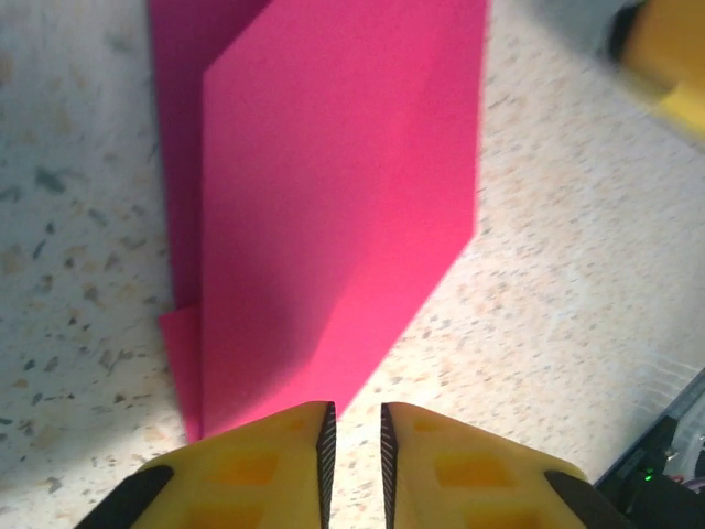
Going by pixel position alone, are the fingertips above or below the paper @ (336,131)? below
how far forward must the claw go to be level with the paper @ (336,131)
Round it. 4 cm
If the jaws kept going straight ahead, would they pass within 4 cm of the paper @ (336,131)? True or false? false
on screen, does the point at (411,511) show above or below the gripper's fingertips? below
